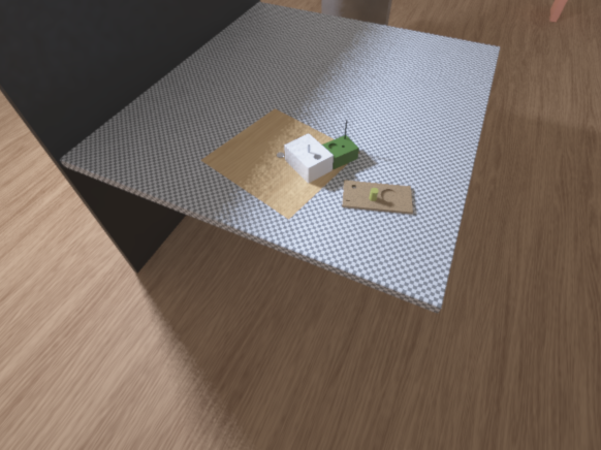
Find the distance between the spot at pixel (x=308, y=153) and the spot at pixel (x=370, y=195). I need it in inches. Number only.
8
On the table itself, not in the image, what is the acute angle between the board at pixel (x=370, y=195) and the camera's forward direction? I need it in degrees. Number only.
81
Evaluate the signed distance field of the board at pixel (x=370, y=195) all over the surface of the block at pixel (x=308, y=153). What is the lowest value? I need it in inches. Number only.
2
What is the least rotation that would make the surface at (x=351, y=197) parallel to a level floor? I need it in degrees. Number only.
0
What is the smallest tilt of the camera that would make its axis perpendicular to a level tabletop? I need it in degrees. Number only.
36
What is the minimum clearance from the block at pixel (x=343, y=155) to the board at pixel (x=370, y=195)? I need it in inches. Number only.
2
